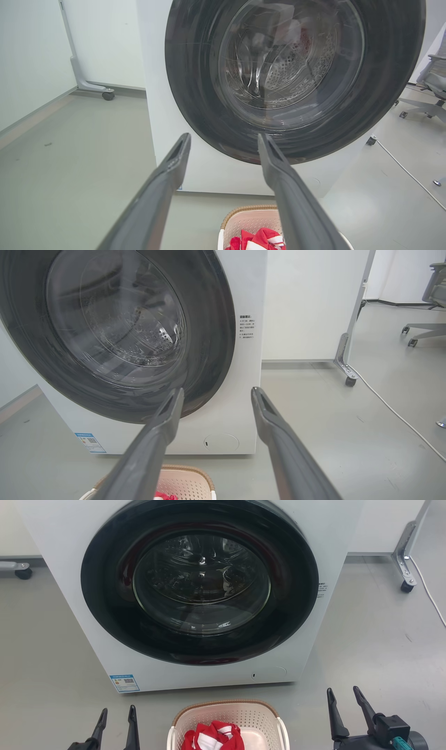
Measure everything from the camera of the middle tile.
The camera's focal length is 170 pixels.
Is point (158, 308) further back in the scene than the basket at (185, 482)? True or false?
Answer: false
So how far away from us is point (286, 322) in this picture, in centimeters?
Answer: 95.6 centimeters
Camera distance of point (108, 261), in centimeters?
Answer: 31.6 centimeters
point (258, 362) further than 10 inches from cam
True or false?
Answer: true
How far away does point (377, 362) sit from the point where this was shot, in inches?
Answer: 44.7 inches
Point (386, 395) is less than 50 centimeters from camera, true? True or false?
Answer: false
